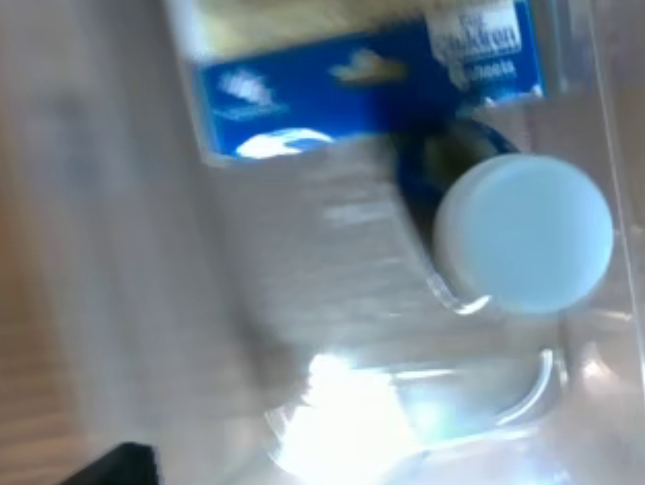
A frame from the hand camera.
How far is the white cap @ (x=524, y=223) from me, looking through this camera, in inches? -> Looks like 4.7 in.
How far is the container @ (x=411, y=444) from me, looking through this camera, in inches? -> Looks like 9.7 in.
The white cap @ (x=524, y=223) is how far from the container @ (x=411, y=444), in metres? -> About 0.149 m apart.
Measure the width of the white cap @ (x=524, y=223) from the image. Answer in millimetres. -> Close to 32 mm.
